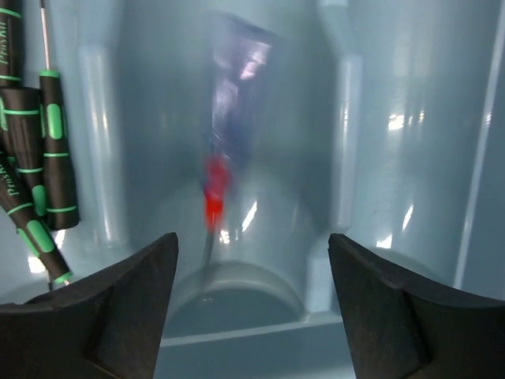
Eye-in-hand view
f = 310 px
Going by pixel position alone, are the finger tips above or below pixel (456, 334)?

Above.

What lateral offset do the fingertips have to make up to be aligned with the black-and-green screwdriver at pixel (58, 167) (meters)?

0.119 m to the left.

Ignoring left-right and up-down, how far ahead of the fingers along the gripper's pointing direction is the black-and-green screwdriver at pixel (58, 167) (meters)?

Roughly 0.057 m.

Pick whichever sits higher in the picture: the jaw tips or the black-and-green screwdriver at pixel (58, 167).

The black-and-green screwdriver at pixel (58, 167).

